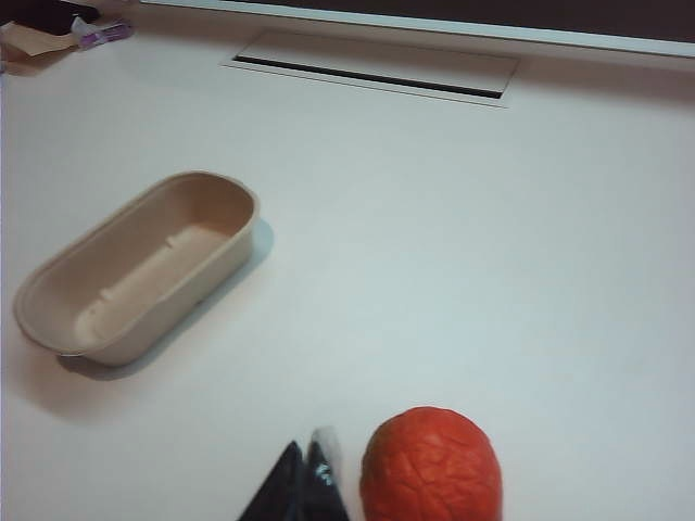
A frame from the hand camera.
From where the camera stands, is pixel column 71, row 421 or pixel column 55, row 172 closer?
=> pixel column 71, row 421
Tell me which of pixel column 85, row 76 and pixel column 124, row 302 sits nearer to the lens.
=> pixel column 124, row 302
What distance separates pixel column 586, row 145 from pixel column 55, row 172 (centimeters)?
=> 57.1 cm
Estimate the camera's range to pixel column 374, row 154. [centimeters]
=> 51.7 cm
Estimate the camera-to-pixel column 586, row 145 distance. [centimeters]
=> 48.8 cm
